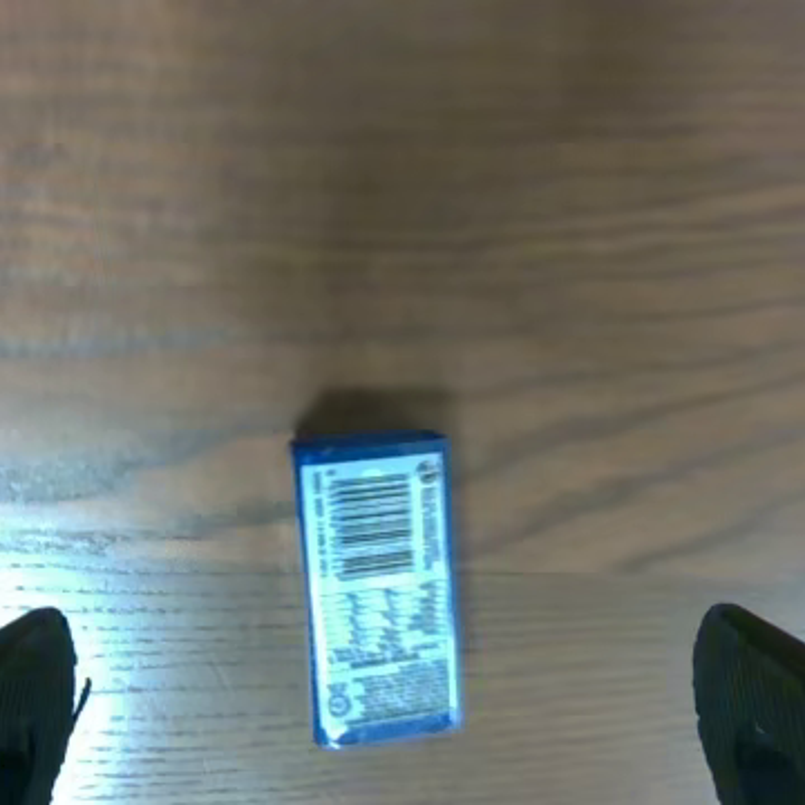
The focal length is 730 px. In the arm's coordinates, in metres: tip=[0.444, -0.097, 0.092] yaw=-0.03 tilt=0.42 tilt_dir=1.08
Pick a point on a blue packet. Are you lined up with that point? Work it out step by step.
Blue packet: at (372, 477)
Going straight down, the gripper lands at: (308, 524)
Offset right in the picture ≈ 0.016 m
Offset up in the picture ≈ 0.010 m
Picture right, in the arm's axes = (cos(yaw), sin(yaw)) = (cos(-0.03), sin(-0.03)) = (1.000, -0.030)
Picture up, in the arm's axes = (-sin(yaw), cos(yaw)) = (0.030, 1.000)
Move = offset right × picture right + offset up × picture up = 0.016 × (1.000, -0.030) + 0.010 × (0.030, 1.000) = (0.016, 0.010) m
Target = tip + move = (0.444, -0.097) + (0.016, 0.010) = (0.460, -0.087) m
Length of the move = √(0.016² + 0.010²) = 0.019 m
Lined up (within 0.02 m)? 0.019 < 0.02, so yes
